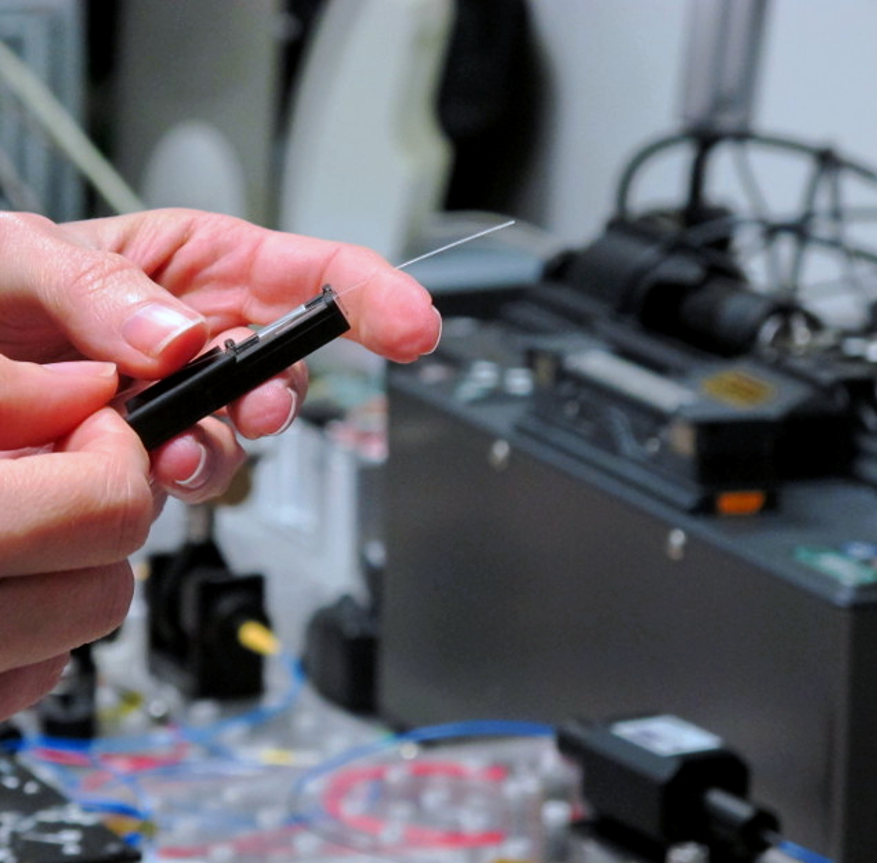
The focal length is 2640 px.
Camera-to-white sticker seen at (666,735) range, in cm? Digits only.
86.2
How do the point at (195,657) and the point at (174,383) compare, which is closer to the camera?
point at (174,383)
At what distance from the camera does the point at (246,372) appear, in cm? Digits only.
68.3
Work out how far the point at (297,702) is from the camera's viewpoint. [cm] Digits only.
113.7
